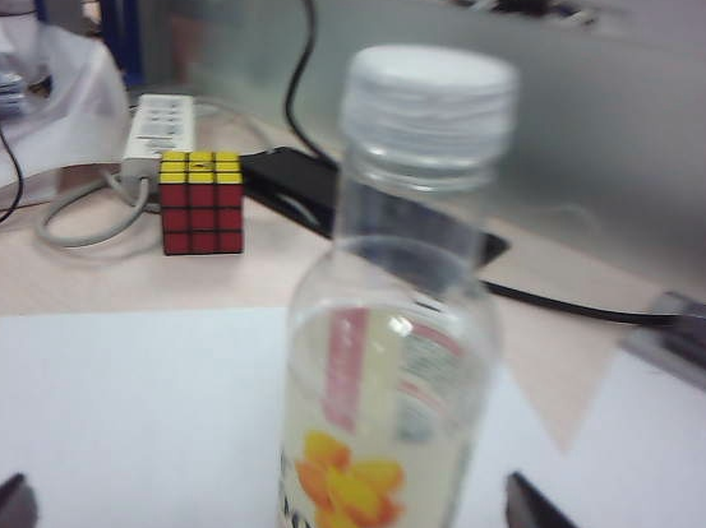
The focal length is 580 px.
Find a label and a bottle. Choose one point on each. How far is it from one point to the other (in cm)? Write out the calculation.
Label: at (375, 450), depth: about 15.7 cm
Bottle: at (393, 332), depth: about 15.1 cm
Gap in the image plane: about 3.3 cm
Depth gap = 15.7 - 15.1 = 0.6 cm
Distance = sqrt(gap in the image plane^2 + depth gap^2) = sqrt(3.3^2 + 0.6^2) = 3.4 cm
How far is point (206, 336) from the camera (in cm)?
34.8
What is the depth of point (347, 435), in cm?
15.8
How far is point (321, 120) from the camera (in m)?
0.629
